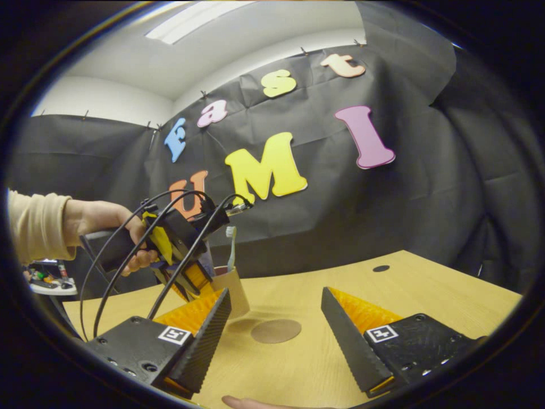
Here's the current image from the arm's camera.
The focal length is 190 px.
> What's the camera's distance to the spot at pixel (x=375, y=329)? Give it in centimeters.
5.8 cm
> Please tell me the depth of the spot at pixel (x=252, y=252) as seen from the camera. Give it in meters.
0.742 m
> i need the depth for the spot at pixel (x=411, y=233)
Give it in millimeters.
486 mm
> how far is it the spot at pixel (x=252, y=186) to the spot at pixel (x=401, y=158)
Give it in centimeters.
63.1 cm
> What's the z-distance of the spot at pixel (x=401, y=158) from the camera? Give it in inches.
19.9 in
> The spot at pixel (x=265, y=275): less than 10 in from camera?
No
